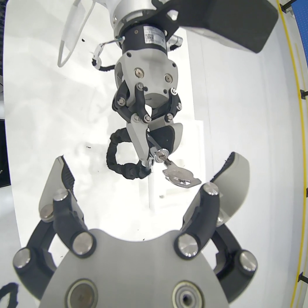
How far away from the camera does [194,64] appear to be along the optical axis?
4.326ft

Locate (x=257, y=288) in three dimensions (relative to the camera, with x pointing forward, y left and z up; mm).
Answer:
(1746, -1335, -1727)

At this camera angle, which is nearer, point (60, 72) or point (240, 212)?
point (60, 72)

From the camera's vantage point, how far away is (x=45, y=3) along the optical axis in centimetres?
33.1

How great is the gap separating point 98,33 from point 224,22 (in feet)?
1.625

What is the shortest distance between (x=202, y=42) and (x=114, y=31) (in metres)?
1.640

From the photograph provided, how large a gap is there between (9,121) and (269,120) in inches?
93.74

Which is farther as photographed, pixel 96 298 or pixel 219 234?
pixel 219 234

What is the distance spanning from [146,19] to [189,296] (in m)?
0.220

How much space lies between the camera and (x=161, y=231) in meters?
0.508

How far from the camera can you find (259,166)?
1.704 metres

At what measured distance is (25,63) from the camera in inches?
12.77

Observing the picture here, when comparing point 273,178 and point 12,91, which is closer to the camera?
point 12,91

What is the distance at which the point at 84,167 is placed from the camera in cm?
39.9

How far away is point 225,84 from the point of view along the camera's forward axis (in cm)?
148.1

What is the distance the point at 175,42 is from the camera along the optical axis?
0.201 m

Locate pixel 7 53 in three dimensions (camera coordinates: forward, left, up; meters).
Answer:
(0.304, 0.403, 0.278)
